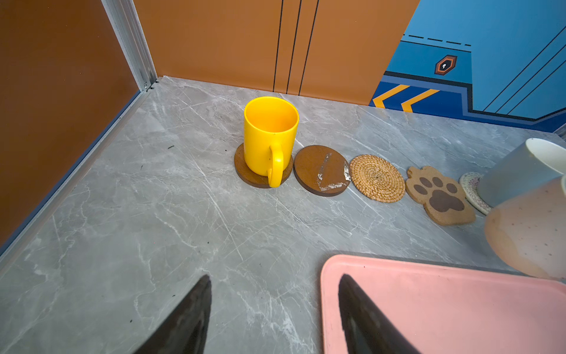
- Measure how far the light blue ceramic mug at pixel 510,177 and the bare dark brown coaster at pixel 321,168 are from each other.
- 30.4 centimetres.
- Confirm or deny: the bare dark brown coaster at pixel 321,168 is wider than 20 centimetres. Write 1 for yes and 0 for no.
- 0
